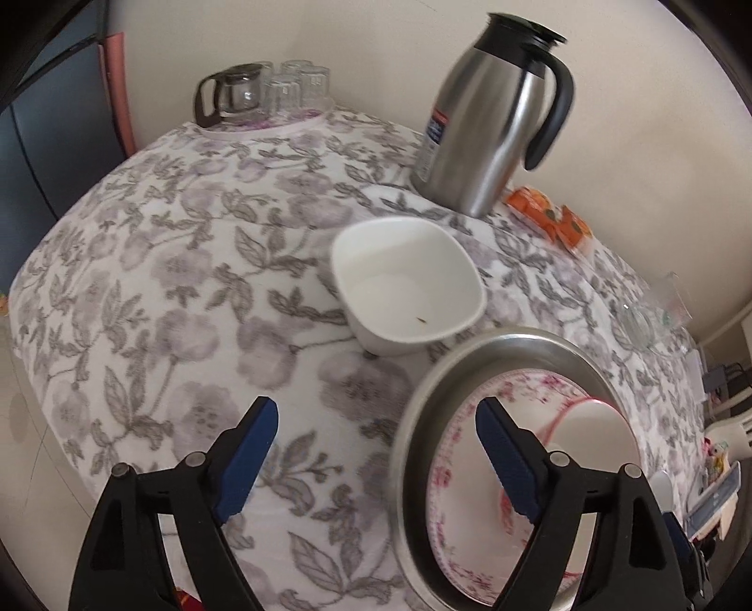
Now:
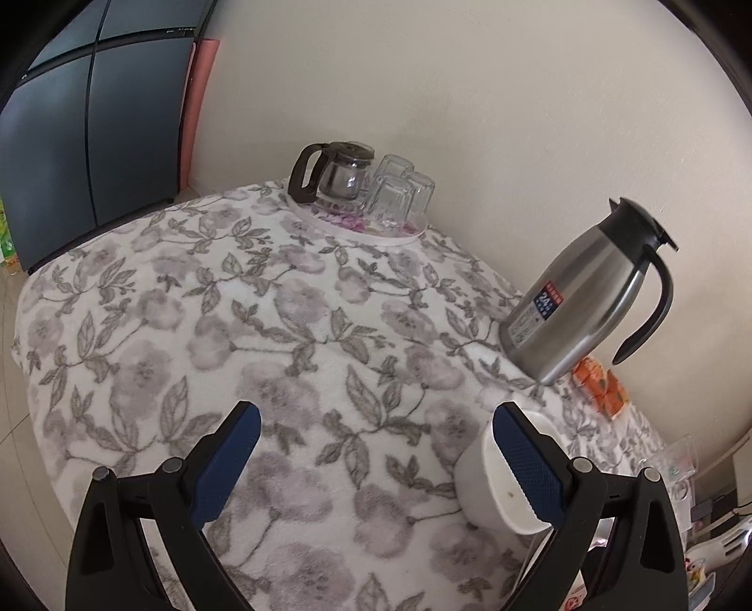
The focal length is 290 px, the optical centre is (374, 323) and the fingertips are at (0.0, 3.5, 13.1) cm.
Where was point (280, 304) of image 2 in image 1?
[185, 202]
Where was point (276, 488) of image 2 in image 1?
[176, 337]
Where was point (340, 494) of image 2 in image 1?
[226, 330]
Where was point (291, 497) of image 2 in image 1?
[187, 341]
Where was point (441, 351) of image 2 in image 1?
[331, 196]
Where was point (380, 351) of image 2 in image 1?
[264, 207]
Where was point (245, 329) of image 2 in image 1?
[159, 230]
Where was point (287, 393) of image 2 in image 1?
[187, 261]
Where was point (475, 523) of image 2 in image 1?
[374, 352]
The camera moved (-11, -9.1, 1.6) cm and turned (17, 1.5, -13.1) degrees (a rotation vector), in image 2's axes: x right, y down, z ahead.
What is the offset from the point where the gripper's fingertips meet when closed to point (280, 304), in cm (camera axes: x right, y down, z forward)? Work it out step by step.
Same point in image 1: (185, 202)
Lens distortion: too large to triangulate
Depth ≈ 29.0 cm
Right of the camera ≈ -9.8 cm
Down from the camera ≈ -2.0 cm
Offset = (right, down, depth) − fingertips = (-9.8, -2.0, 29.0) − (0.0, 3.5, 13.1) = (-9.8, -5.5, 15.9) cm
Would the fingertips close on that exact spot? no
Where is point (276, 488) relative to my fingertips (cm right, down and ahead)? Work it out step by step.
Same point in image 1: (176, 337)
Lens distortion: too large to triangulate
Depth ≈ 18.1 cm
Right of the camera ≈ -7.3 cm
Down from the camera ≈ 12.2 cm
Offset = (right, down, depth) − fingertips = (-7.3, 12.2, 18.1) − (0.0, 3.5, 13.1) = (-7.3, 8.7, 5.0) cm
Would the fingertips close on that exact spot? no
